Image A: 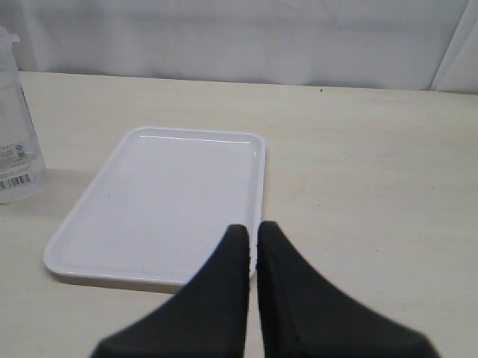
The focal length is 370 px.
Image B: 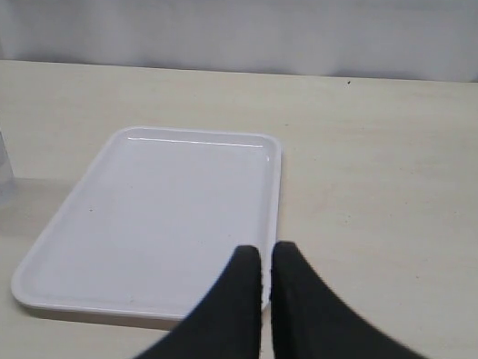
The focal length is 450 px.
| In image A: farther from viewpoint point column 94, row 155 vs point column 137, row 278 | point column 94, row 155 |
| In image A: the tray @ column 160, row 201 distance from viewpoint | 43.0 centimeters |
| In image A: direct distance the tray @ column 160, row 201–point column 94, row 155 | 14.4 centimeters |
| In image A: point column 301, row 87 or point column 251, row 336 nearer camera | point column 251, row 336 |
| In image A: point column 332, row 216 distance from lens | 41.5 centimeters |
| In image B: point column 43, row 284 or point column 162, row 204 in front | point column 43, row 284 |
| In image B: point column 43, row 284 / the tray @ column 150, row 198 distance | 12.9 centimeters |
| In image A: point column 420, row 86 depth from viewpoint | 72.4 centimeters |
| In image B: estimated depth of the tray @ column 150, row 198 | 45.5 centimeters |
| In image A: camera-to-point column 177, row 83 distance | 73.5 centimeters |
